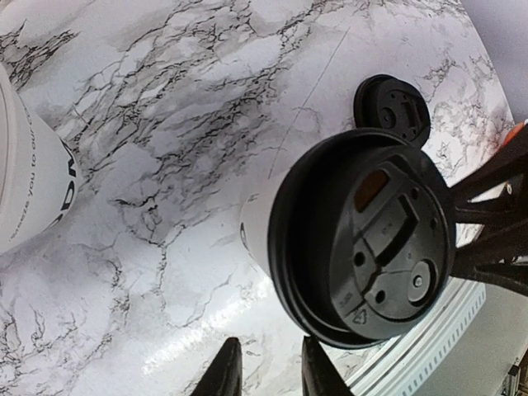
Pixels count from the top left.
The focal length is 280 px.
### For the lid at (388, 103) to come late in a sideways sweep across the picture, which side should the sweep start on, left or right? Answer in JSON.
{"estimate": "left"}

### For the lid and the lidless white cup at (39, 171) to be equally far from the camera by moving only the lid, should the lid go away from the camera or toward the camera? Answer in JSON.
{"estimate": "toward the camera"}

### If this image were mirrored top-to-bottom, would the lidless white cup then be to the left or right of the lid? Answer in JSON.
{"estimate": "left"}

### To remove the lidless white cup from the shot by discarding one half, left or right, which half goes? Answer in JSON.
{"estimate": "left"}

